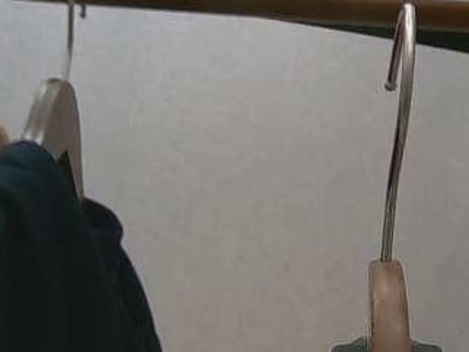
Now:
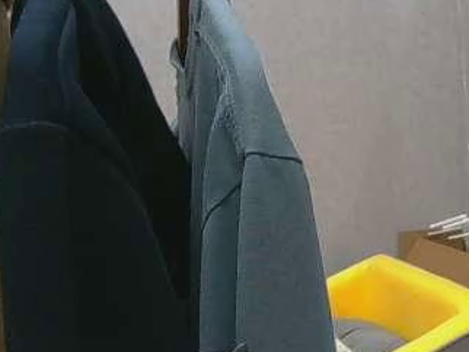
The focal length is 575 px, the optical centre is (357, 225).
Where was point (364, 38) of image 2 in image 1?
[423, 209]
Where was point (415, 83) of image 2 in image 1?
out of view
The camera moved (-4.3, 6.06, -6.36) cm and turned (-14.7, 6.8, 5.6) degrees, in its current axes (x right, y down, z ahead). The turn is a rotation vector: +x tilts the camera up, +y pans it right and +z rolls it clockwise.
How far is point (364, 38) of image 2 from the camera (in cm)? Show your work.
Match in image 1: (423, 209)
Lens distortion: small
Corrected for the turn = (423, 209) rotated by (14.7, -6.8, -5.6) degrees = (346, 54)
Disparity in x = 346 - 364 = -18 px
Pixels from centre = 346 - 357 = -11 px
Depth = (focal length * move right - pixels from centre * move ahead) / disparity = (575 * (-4.3) - (-11) * (-6.36)) / (-18) = (-2472.5 - 69.96) / (-18) = -2542.46 / (-18) = 141.2 cm
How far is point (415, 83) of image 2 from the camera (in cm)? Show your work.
Match in image 1: out of view, so can't triangulate
Estimated depth: about 148.4 cm
